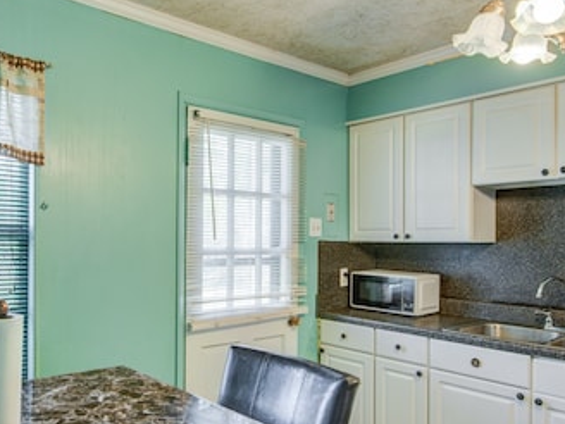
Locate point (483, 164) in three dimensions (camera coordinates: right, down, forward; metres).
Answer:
(1.06, -0.25, 3.00)

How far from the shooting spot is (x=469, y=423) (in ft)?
8.42

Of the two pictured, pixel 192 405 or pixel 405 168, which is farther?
pixel 405 168

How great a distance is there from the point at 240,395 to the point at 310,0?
189 cm

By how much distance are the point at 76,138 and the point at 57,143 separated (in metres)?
0.10

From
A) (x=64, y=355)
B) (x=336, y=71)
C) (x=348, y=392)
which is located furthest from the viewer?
(x=336, y=71)

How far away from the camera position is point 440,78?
128 inches

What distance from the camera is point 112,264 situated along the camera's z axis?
2317mm

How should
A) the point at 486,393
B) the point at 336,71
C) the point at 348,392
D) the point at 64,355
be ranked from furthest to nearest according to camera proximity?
the point at 336,71
the point at 486,393
the point at 64,355
the point at 348,392

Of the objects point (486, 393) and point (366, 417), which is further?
point (366, 417)

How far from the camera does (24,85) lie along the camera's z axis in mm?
2028

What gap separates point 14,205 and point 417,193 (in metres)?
2.30

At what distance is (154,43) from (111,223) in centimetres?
96

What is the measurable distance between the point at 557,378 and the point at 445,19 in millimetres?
1803

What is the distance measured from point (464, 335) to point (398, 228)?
2.94 ft

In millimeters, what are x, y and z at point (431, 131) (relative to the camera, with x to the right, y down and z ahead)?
(846, -462, 3209)

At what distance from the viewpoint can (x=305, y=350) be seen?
10.6 ft

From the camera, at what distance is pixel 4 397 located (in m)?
0.82

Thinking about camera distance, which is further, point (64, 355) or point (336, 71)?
point (336, 71)

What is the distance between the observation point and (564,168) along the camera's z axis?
8.95 feet

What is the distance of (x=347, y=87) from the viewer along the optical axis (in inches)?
146

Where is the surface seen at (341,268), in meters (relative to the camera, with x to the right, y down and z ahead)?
(0.38, 0.39, 3.56)

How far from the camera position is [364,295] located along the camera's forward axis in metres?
3.41
